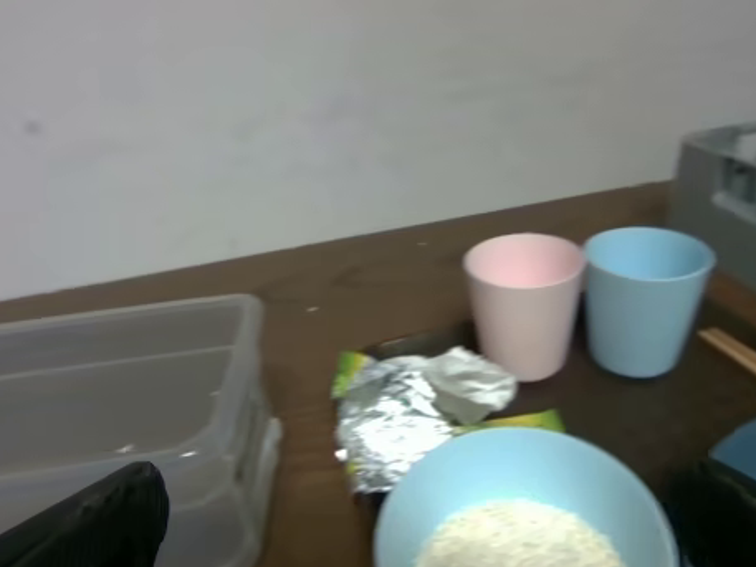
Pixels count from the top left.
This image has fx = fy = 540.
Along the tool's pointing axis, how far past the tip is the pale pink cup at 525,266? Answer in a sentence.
The gripper's remaining advance to be level with the pale pink cup at 525,266 is 0.280 metres.
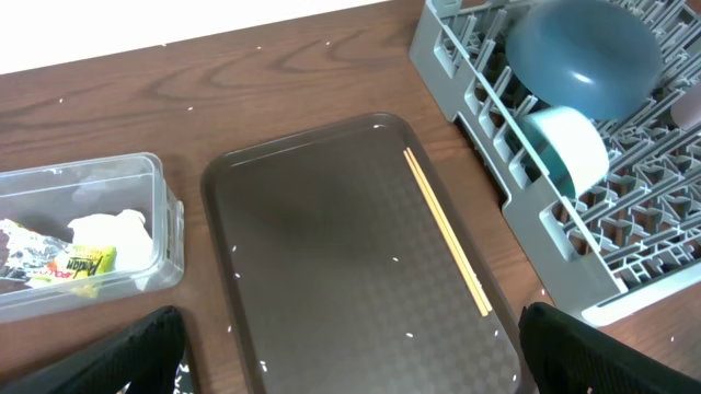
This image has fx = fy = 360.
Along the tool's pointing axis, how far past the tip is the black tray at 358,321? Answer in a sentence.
The gripper's remaining advance to be level with the black tray at 358,321 is 0.230 metres.
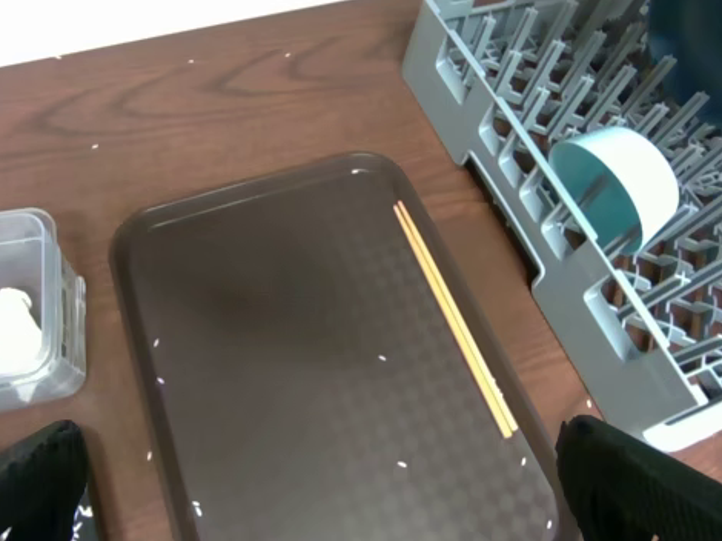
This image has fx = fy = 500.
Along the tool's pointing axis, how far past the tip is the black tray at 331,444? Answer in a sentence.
The gripper's remaining advance to be level with the black tray at 331,444 is 0.229 metres.
